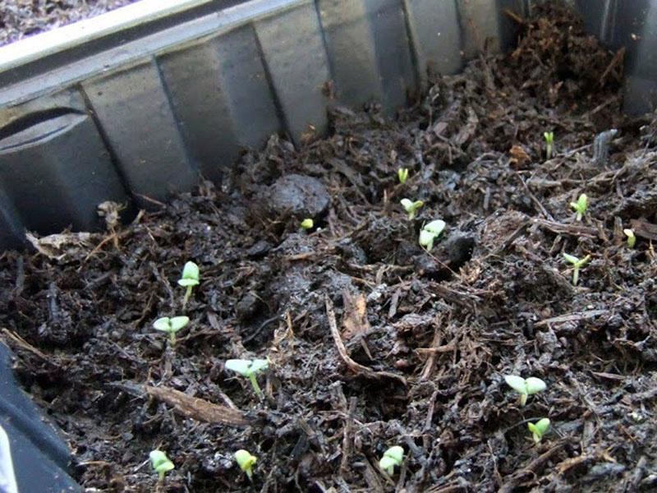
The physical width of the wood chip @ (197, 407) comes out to 0.5 cm.
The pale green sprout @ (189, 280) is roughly 0.5 cm across.
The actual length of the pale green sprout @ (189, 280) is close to 1.2 cm.
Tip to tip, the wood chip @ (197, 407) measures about 2.6 cm.
